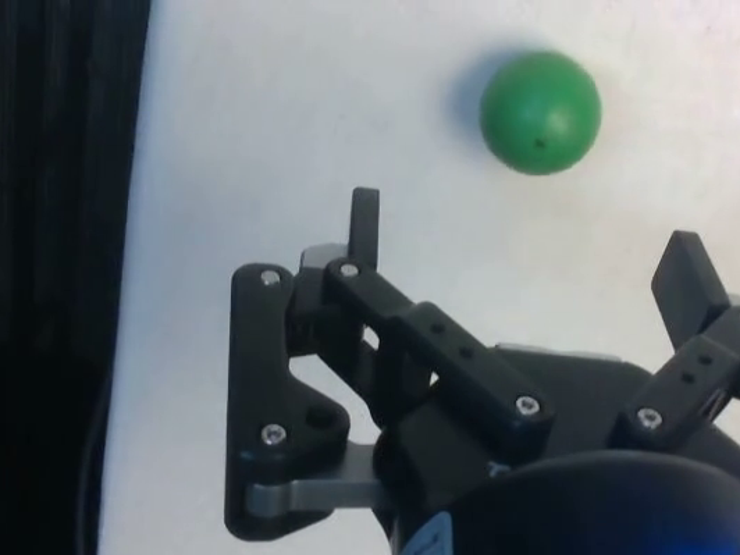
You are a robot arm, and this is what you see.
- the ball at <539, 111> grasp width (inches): 1.7
